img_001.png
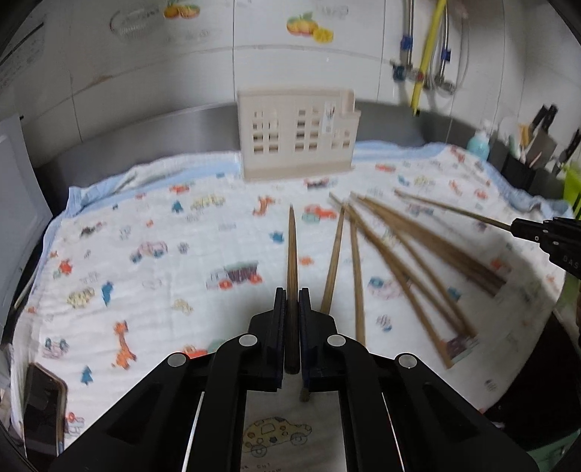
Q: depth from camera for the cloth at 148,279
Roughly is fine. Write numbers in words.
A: Eight inches.
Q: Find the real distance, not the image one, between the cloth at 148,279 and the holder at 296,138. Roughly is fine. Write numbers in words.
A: Eleven inches.
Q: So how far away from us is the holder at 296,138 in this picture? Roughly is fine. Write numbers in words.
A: Thirteen inches.
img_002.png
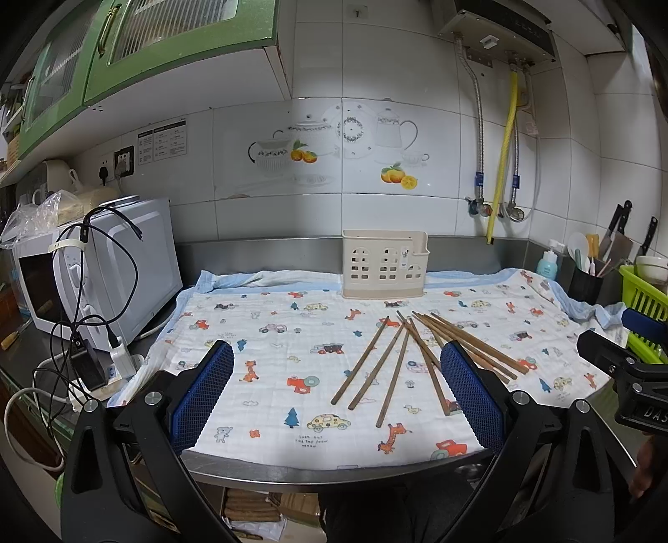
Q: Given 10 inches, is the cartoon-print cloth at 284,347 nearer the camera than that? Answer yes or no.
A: No.
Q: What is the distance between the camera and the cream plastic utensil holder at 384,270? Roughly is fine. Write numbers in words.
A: Twenty-two inches.
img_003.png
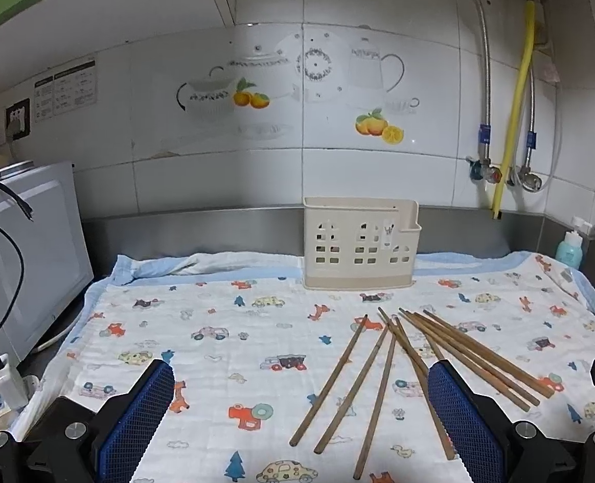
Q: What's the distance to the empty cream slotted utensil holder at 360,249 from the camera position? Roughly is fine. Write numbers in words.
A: Twenty inches.
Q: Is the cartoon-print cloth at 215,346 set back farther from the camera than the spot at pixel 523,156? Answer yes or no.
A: No.
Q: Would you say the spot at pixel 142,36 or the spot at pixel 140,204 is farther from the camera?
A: The spot at pixel 140,204.
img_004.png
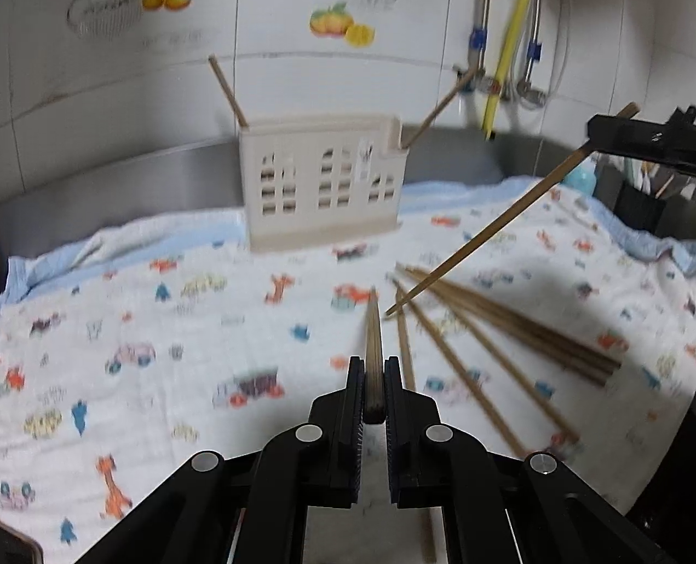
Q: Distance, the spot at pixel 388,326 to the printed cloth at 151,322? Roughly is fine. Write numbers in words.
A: Nine inches.
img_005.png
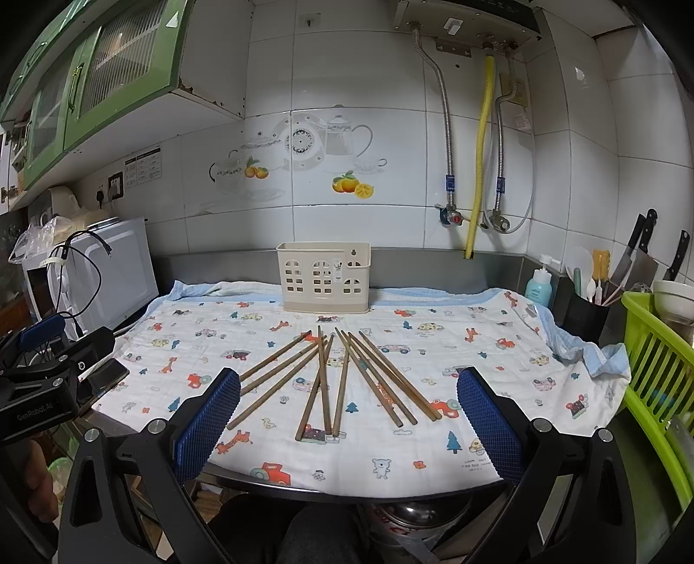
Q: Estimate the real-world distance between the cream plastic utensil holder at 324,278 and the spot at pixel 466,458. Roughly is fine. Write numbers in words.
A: Seventeen inches.
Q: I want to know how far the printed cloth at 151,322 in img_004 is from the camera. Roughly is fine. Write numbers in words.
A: Eleven inches.
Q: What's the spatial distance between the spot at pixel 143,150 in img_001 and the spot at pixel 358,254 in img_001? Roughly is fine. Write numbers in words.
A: Sixteen inches.
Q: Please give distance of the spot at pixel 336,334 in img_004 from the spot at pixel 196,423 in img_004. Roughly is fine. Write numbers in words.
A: Five inches.
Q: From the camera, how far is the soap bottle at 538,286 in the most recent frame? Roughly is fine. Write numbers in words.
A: Twenty inches.
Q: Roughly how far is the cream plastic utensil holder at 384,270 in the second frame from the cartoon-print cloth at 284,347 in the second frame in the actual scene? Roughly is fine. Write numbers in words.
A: Eleven inches.
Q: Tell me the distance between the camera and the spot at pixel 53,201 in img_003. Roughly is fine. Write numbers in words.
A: Sixteen inches.
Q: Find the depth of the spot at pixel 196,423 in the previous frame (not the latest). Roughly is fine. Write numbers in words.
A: Eight inches.
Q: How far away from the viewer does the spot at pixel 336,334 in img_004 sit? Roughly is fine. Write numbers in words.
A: Eleven inches.
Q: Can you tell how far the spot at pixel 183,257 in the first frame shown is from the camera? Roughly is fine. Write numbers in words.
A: Nine inches.
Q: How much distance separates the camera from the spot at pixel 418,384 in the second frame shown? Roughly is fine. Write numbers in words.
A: Thirteen inches.
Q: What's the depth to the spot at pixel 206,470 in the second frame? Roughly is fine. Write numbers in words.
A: Seven inches.
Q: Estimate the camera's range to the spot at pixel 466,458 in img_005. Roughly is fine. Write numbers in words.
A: Ten inches.
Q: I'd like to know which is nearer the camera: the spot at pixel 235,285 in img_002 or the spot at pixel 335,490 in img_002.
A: The spot at pixel 335,490 in img_002.
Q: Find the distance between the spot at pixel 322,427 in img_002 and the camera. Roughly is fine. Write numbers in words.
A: Eleven inches.
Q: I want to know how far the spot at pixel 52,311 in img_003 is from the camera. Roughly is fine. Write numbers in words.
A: Fifteen inches.
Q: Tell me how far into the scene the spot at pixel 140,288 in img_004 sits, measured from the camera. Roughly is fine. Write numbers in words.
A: Twelve inches.
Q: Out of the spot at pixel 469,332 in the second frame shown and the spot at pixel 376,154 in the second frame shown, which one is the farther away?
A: The spot at pixel 376,154 in the second frame shown.
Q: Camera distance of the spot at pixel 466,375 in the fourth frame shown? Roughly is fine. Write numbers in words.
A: Ten inches.
